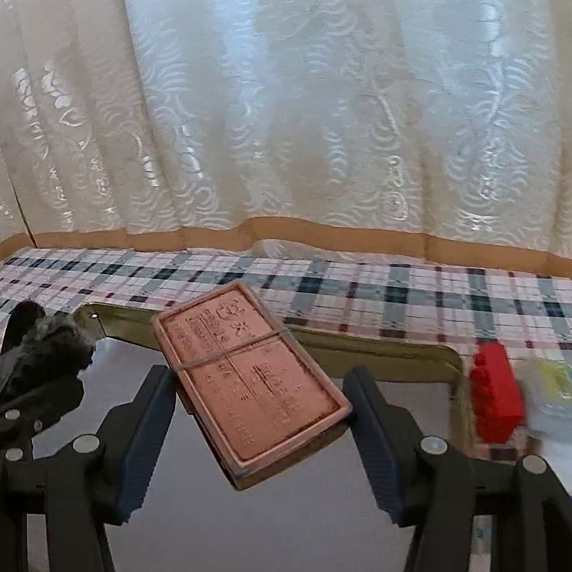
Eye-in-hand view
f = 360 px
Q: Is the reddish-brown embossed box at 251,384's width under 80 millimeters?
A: yes
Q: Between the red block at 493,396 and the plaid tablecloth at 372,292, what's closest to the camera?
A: red block
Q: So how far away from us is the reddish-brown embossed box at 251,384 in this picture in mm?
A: 111
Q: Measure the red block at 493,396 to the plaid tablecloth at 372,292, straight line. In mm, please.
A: 169
